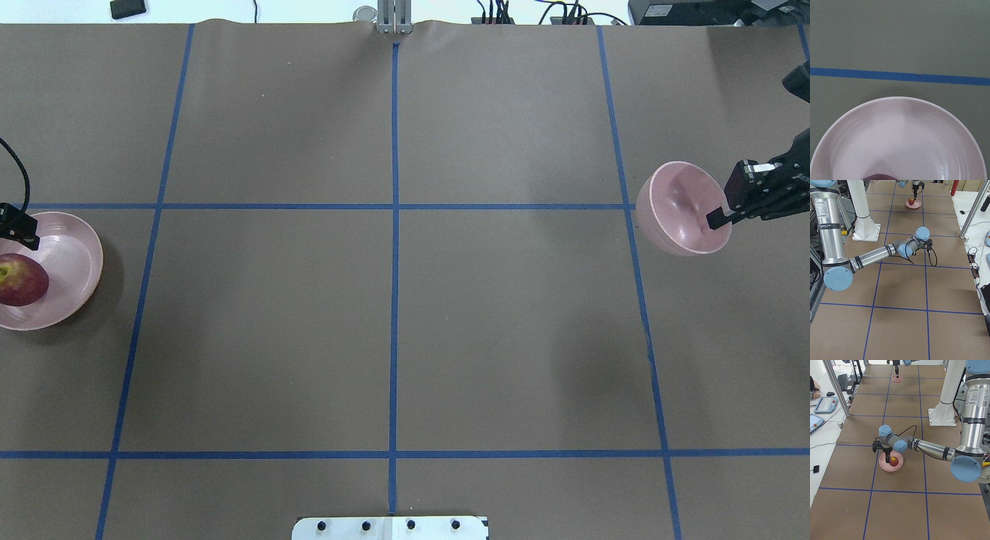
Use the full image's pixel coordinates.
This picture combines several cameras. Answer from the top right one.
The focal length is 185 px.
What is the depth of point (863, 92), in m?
0.234
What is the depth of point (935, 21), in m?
0.233
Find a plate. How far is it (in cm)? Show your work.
Pixel: (907, 136)
Opposite edges: (818, 144), (977, 144)
Size in pixels = 977 - 818 = 159 px
True size ≈ 17.8 cm
Distance = focal length · true size / size in pixels = 185 · 17.8 / 159 = 20.7 cm
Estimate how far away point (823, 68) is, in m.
0.233
